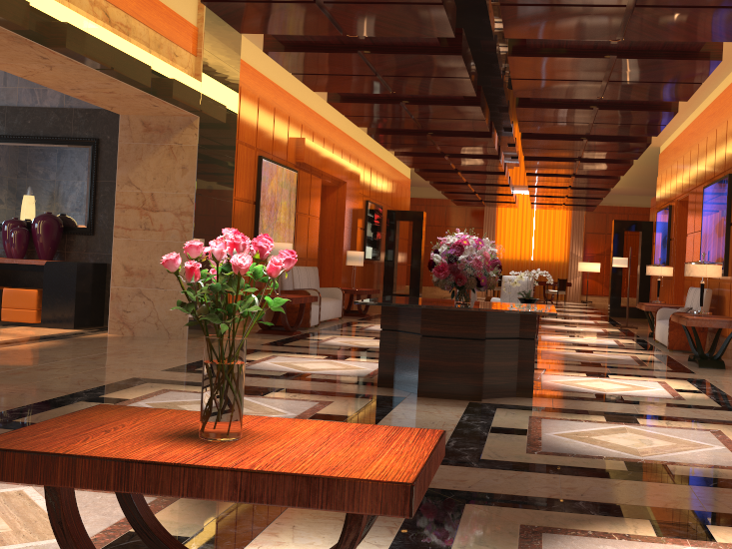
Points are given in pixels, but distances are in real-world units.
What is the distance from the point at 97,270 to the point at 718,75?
31.0 feet

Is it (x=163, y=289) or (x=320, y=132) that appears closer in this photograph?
(x=163, y=289)

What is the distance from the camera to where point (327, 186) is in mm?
18749

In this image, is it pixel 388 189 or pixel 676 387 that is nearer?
pixel 676 387

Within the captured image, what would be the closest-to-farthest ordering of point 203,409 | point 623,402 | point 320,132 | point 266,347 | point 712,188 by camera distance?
point 203,409
point 623,402
point 266,347
point 712,188
point 320,132

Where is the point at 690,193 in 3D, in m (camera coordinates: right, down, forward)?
(5.87, -1.47, 15.67)

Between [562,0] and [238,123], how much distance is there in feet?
20.8

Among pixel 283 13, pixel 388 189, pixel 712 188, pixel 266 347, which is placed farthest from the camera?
pixel 388 189

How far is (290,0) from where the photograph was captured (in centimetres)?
766

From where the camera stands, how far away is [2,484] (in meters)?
4.00

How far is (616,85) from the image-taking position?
399 inches

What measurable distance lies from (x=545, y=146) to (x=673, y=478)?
11.4 metres

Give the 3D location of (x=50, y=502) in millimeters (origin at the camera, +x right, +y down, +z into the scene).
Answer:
(-844, 612, 2443)

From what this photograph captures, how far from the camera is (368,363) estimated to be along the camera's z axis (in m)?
9.29

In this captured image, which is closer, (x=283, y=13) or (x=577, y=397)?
(x=577, y=397)

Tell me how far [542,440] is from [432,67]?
5.51m

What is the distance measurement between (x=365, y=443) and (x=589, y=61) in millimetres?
7454

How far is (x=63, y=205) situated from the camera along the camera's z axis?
12.5 meters

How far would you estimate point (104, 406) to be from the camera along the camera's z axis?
2.98 meters

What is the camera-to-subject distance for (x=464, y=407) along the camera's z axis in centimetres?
666

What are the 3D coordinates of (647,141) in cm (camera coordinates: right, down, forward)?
(466, -221, 1437)

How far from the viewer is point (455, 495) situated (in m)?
4.08

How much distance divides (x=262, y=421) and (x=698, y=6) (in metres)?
5.86
